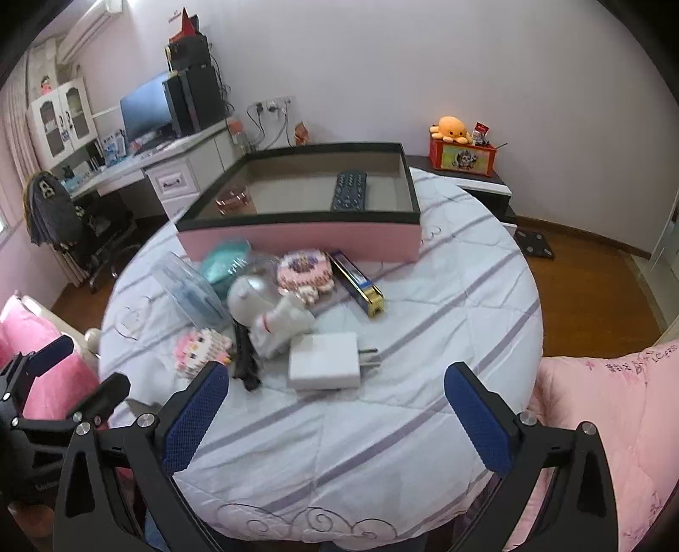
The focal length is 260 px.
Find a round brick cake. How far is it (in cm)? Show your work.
Pixel: (304, 272)
Endpoints: (276, 271), (332, 271)
Span in pixels = 332 - 276 = 56 px
Real span: about 5.3 cm
Depth = focal length * real span / span in pixels = 260 * 5.3 / 56 = 24.6 cm
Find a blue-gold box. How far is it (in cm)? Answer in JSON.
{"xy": [357, 285], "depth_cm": 22.6}
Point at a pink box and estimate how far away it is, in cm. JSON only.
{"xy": [297, 240], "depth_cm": 26.3}
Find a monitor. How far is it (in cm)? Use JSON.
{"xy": [149, 111], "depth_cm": 103.1}
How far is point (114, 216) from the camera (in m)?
1.321
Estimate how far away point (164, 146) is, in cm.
98.0
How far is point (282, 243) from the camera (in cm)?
26.8
